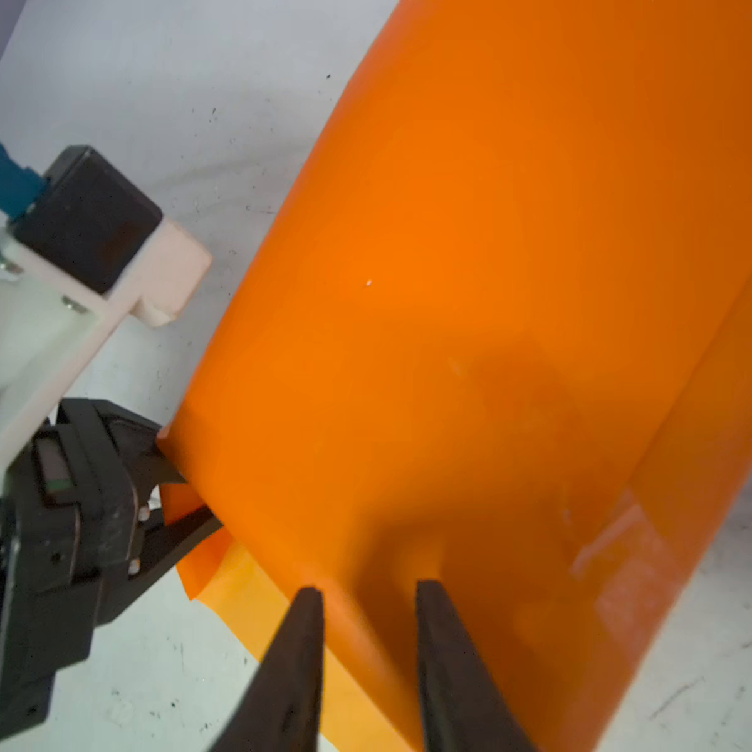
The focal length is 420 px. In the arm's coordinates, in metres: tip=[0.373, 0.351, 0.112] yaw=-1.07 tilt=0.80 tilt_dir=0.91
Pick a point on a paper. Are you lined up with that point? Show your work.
Paper: at (487, 261)
Going straight down, the gripper lands at: (380, 593)
Offset right in the image ≈ 0.031 m
Offset up in the image ≈ 0.076 m
Image right, in the arm's axes = (cos(yaw), sin(yaw)) = (cos(-1.07), sin(-1.07)) = (0.480, -0.877)
Image up, in the arm's axes = (-sin(yaw), cos(yaw)) = (0.877, 0.480)
Move = offset right × image right + offset up × image up = 0.031 × (0.480, -0.877) + 0.076 × (0.877, 0.480) = (0.082, 0.009) m
Goal = tip + move = (0.373, 0.351) + (0.082, 0.009) = (0.455, 0.360) m
Length of the move = √(0.082² + 0.009²) = 0.082 m
Lined up (within 0.02 m)? 0.082 ≥ 0.02, so no
